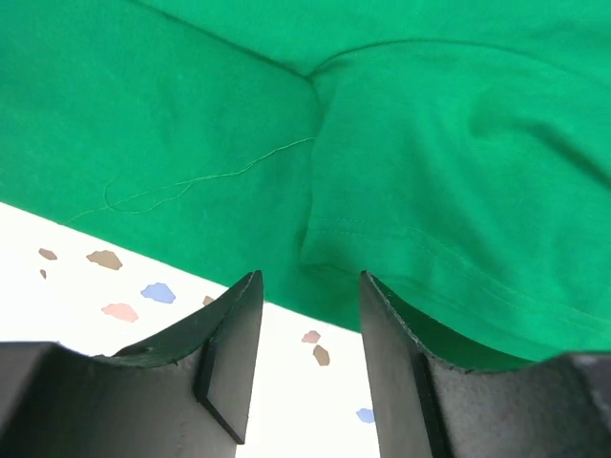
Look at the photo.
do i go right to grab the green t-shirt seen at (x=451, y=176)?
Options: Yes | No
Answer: Yes
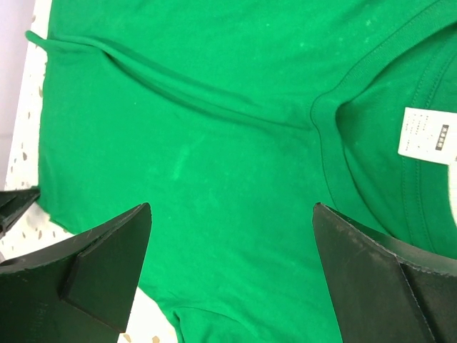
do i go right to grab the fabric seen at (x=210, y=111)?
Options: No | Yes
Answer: No
